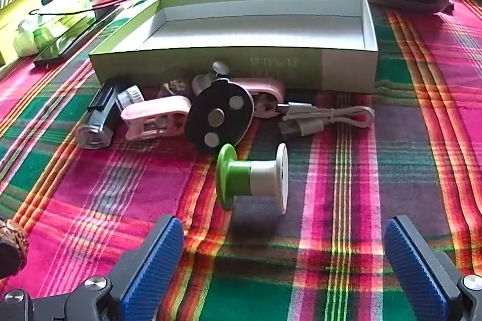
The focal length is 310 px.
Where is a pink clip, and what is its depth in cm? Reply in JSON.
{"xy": [155, 119], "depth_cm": 19.3}
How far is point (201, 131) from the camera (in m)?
0.185
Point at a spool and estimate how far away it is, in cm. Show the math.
Pixel: (236, 178)
Endpoints: (216, 179), (288, 179)
Size in the image = 288 - 216 = 72 px
Physical size ~ 3.2 cm
Distance = focal length * physical size / size in the image = 310 * 3.2 / 72 = 13.8 cm
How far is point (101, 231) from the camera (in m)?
0.147
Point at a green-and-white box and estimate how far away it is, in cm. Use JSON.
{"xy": [301, 36], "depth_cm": 28.7}
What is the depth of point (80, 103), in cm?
24.6
